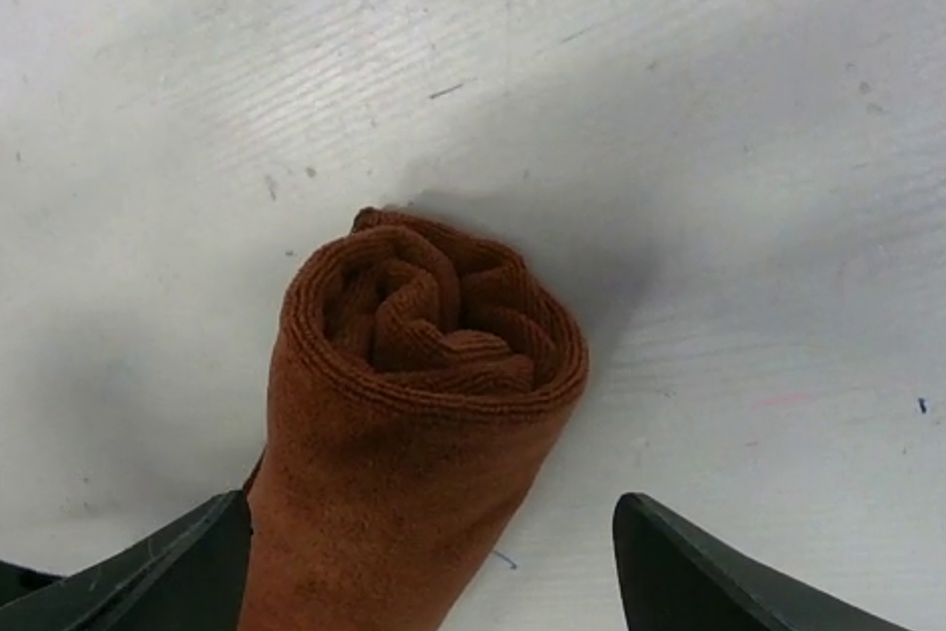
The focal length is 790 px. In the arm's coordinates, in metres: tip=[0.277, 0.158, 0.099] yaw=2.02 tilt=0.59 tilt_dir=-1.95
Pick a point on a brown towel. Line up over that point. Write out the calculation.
Brown towel: pixel (428, 370)
Where the gripper would land: (483, 449)
Gap right in the picture ≈ -0.015 m
Gap up in the picture ≈ 0.014 m
Picture right, in the arm's axes = (cos(yaw), sin(yaw)) = (cos(2.02), sin(2.02)) = (-0.434, 0.901)
Picture up, in the arm's axes = (-sin(yaw), cos(yaw)) = (-0.901, -0.434)
Move = gap right × picture right + gap up × picture up = -0.015 × (-0.434, 0.901) + 0.014 × (-0.901, -0.434) = (-0.006, -0.020) m
Target = tip + move = (0.277, 0.158) + (-0.006, -0.020) = (0.271, 0.138) m
Length of the move = √((-0.006)² + (-0.020)²) = 0.021 m
Lined up to begin with (within 0.02 m)? 0.021 ≥ 0.02, so no
